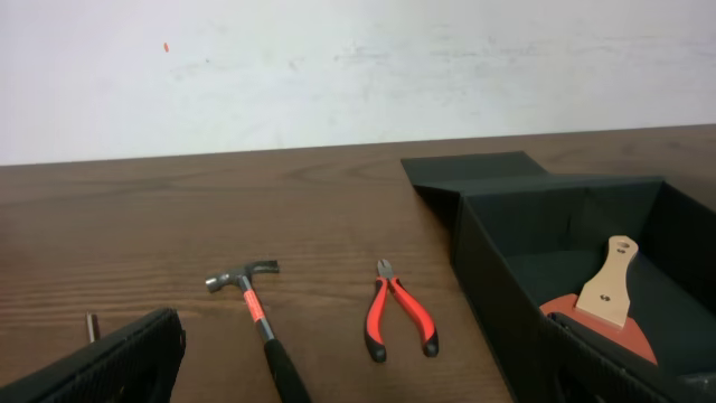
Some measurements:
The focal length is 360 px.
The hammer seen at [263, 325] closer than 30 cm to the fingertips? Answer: Yes.
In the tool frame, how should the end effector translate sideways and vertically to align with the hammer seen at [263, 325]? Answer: 7.8 cm left, 14.5 cm down.
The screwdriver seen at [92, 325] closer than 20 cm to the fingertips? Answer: No.
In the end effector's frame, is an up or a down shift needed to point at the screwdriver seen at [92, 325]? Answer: Down.
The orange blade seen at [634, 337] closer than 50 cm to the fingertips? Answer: Yes.
